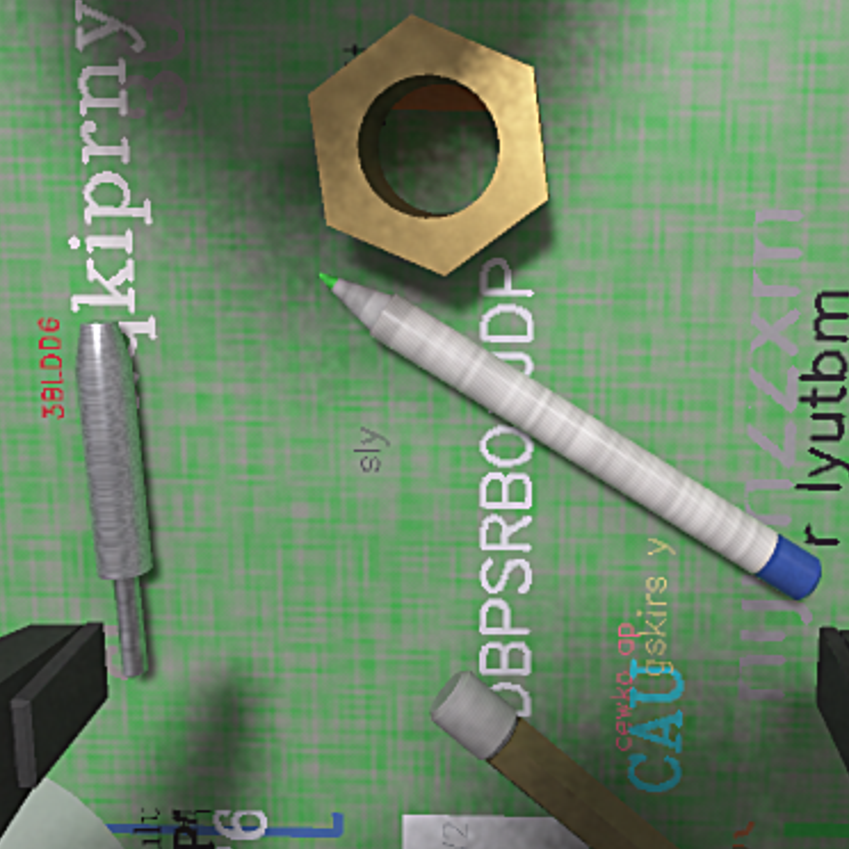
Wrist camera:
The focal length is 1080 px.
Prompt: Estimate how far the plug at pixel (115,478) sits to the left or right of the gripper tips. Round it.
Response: 6 cm left or so.

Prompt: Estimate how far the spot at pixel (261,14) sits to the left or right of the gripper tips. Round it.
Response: 4 cm left or so.

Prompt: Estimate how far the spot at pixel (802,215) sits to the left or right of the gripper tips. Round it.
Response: 5 cm right or so.

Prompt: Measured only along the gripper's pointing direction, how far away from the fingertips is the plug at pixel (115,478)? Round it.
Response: 5 cm ahead.

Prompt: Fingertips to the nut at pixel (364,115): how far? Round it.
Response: That's about 8 cm.

